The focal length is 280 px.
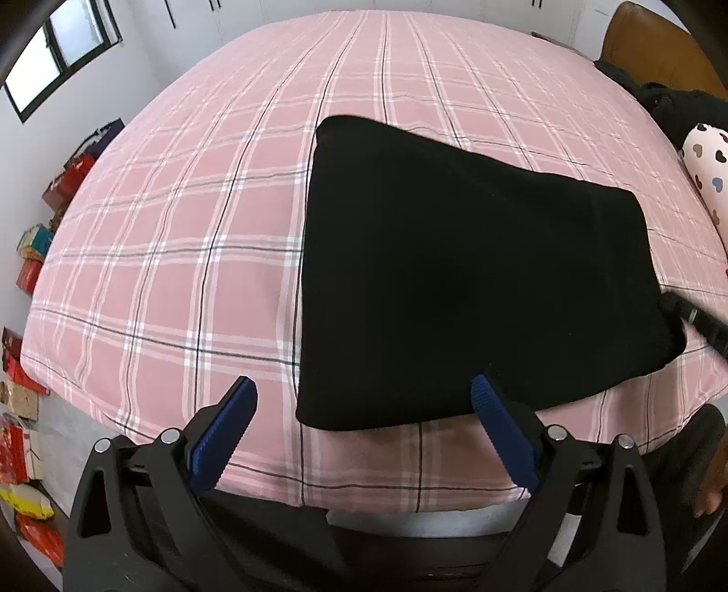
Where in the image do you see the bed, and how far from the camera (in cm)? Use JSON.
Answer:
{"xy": [182, 255], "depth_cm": 21.8}

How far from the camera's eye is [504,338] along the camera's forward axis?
0.522 ft

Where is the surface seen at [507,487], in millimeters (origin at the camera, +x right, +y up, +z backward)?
(94, -124, -134)

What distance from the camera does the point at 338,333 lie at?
17.0 cm

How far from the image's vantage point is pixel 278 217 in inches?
8.93

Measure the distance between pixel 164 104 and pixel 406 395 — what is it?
73.3cm

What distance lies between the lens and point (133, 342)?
187 millimetres

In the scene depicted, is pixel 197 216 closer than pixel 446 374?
No

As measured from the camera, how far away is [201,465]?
0.197ft

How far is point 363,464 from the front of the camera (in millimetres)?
149

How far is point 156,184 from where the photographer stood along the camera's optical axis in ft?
0.888

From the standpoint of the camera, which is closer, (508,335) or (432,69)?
(508,335)

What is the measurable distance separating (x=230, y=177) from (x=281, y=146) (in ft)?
0.214

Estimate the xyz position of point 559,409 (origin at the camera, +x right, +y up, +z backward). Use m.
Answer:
(0.136, -0.078, -0.149)

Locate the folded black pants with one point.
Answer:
[478,273]

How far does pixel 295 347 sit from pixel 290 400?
3.6 cm

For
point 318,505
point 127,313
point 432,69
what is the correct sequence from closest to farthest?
point 318,505
point 127,313
point 432,69

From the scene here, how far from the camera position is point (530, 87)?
0.346 m

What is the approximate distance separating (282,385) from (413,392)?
0.083 metres
